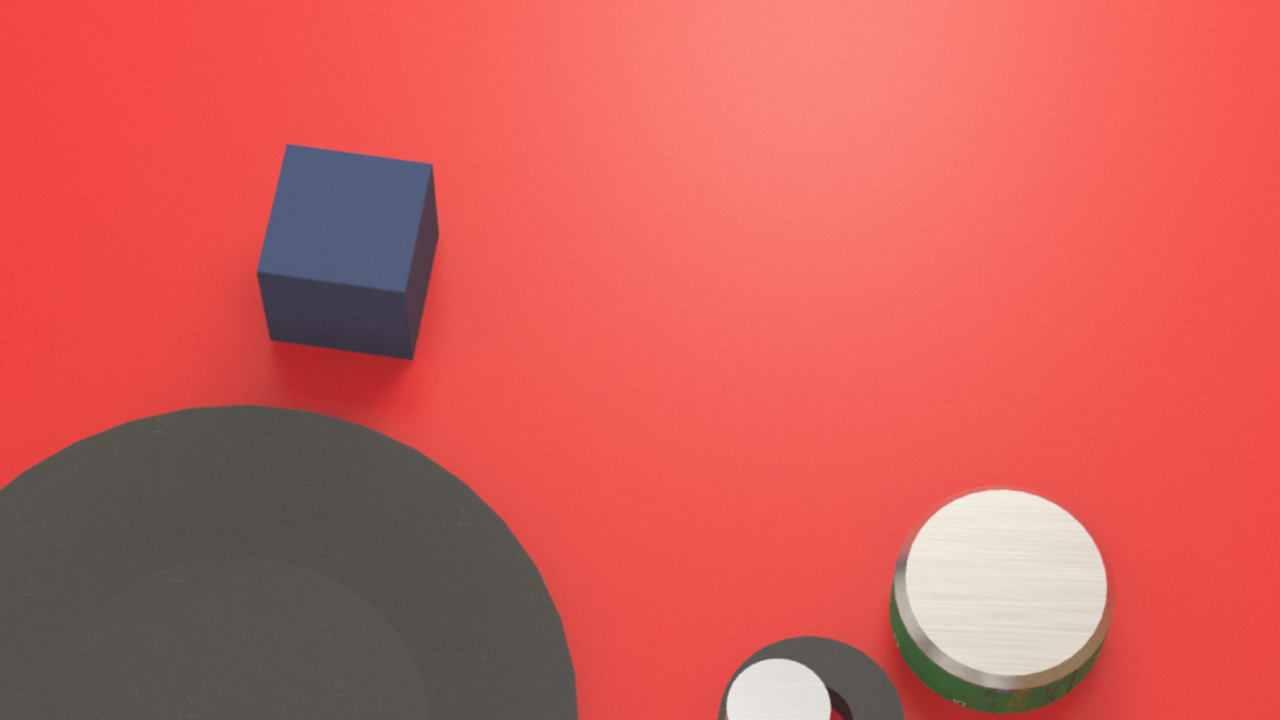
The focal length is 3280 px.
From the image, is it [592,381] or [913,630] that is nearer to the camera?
[913,630]

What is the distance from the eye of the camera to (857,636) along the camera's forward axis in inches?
50.41

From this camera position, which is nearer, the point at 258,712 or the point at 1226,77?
the point at 258,712

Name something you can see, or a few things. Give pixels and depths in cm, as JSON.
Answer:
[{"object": "cube", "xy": [349, 251], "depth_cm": 128.8}]

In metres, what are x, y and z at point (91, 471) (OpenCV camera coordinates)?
(-0.216, 0.044, 1.287)

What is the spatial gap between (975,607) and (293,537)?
0.269 meters

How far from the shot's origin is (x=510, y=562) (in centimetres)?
126.9

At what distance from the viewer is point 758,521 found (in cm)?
130.2

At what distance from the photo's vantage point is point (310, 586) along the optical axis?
1.283 meters

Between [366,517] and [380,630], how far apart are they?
4.6 cm

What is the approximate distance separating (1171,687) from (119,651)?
16.08 inches

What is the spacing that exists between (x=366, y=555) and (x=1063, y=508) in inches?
10.73

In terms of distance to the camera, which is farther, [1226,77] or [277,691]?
[1226,77]

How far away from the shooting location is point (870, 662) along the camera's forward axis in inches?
49.41

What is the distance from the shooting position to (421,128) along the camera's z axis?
1.382 m

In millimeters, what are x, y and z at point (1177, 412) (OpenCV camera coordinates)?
(218, 21, 1325)

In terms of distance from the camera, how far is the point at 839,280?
1.351 m

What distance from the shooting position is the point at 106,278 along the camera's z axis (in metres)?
1.349
